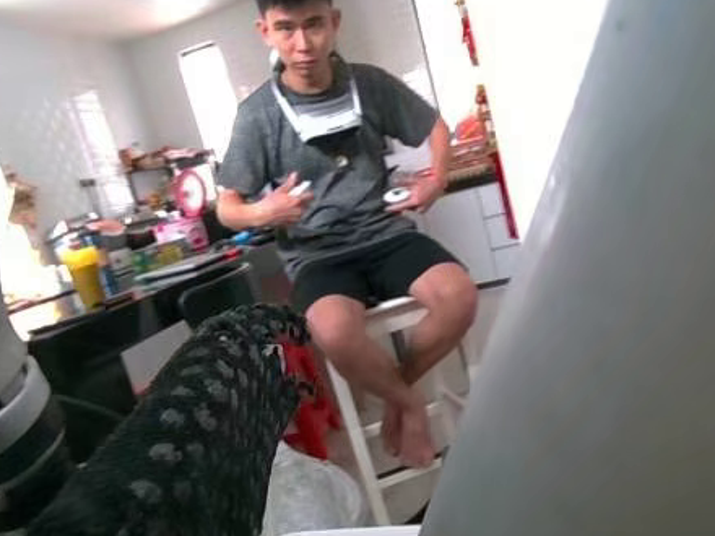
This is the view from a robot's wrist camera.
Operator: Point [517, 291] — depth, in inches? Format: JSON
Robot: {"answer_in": 2.4}
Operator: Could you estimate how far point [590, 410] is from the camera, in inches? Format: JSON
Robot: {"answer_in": 2.0}
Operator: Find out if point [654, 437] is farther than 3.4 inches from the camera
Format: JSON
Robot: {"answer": false}
